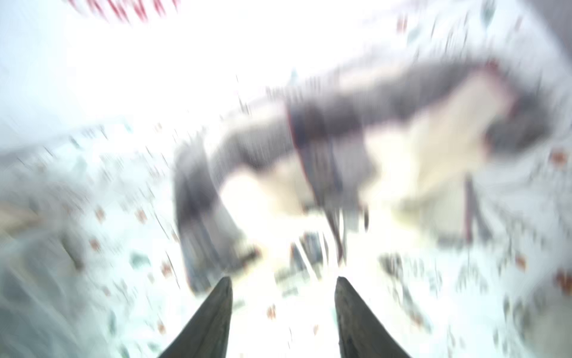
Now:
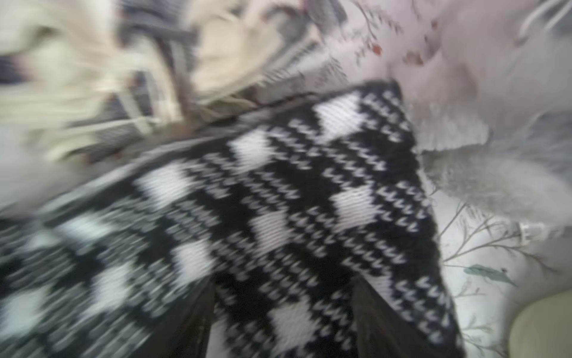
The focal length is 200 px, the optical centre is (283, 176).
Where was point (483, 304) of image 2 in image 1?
out of view
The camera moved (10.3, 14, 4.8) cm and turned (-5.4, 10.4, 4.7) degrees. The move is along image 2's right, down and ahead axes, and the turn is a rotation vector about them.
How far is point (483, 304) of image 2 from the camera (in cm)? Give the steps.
Match in image 1: out of view, so can't triangulate
Depth ≈ 14.1 cm
